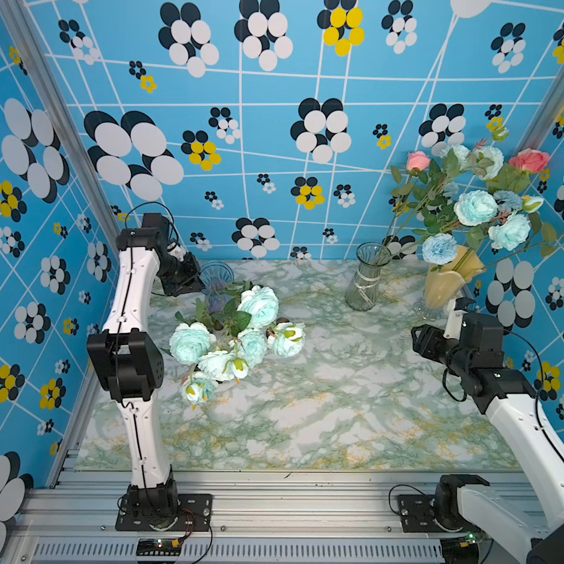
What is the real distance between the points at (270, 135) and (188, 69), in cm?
24.5
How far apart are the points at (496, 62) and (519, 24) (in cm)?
7.1
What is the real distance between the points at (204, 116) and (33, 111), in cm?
38.4
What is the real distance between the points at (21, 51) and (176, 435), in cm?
92.4
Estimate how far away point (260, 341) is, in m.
0.614
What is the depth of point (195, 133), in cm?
91.1
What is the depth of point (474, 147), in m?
0.808
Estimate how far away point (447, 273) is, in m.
0.906
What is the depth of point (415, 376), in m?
0.959
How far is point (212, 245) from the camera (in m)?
1.209
